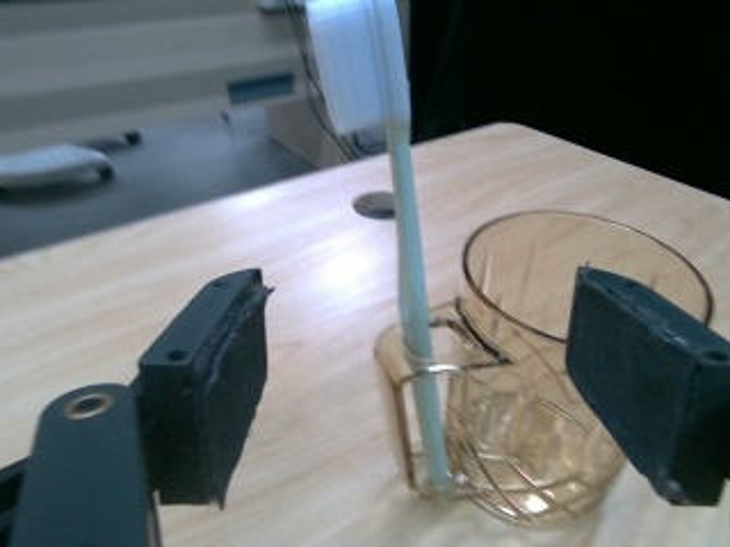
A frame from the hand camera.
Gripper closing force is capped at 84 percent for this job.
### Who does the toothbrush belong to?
I can't tell from the photo who owns it.

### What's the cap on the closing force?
84 percent

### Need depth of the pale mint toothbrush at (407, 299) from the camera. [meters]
0.138 metres

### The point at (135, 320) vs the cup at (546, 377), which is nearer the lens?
the cup at (546, 377)

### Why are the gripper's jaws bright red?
They aren't red; they're dark, nearly black.

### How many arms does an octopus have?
Eight arms

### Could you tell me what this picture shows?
A pale toothbrush stands in the side holder of a clear amber cup on a light wood-look table, with dark gripper jaws on either side.

